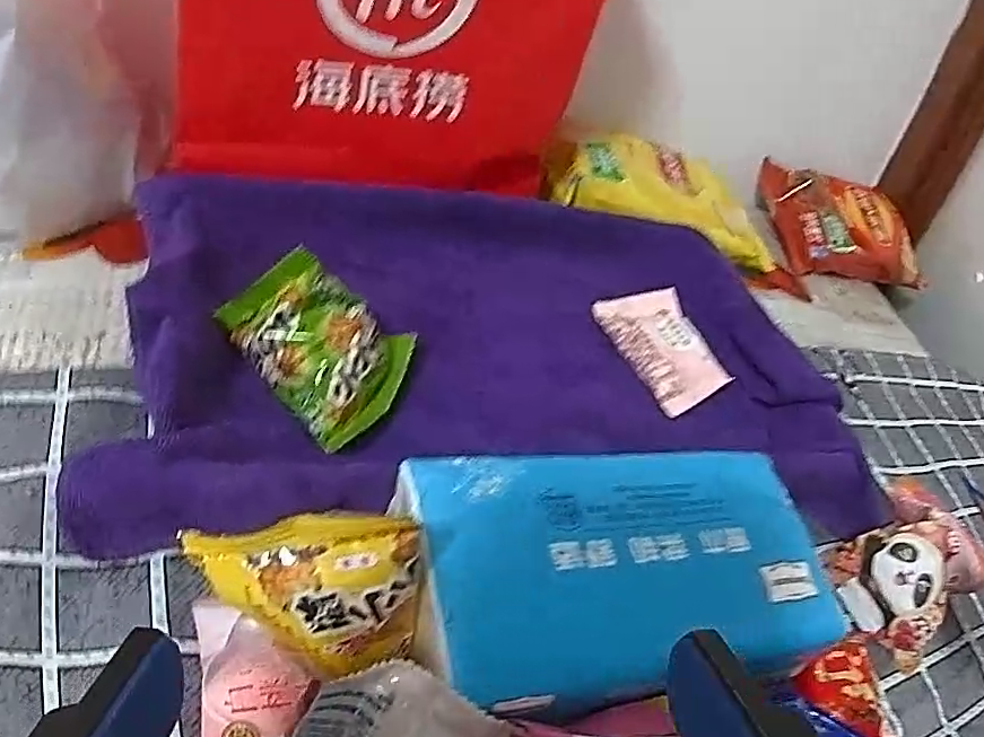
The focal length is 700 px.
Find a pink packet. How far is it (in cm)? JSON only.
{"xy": [660, 350], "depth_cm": 35.4}
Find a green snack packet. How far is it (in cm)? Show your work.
Location: (319, 350)
Edge pixels: (265, 272), (388, 417)
Apparent size = √((388 - 265)² + (417 - 272)²) = 190 px
Actual size ≈ 7.9 cm
Depth = focal length · actual size / apparent size = 700 · 7.9 / 190 = 29.1 cm
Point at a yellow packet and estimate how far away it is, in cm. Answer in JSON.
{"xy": [325, 588], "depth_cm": 18.5}
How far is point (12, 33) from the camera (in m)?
0.233
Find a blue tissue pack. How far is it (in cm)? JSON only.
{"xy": [607, 569], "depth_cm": 20.7}
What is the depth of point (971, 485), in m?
0.378
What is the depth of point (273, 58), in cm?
32.1
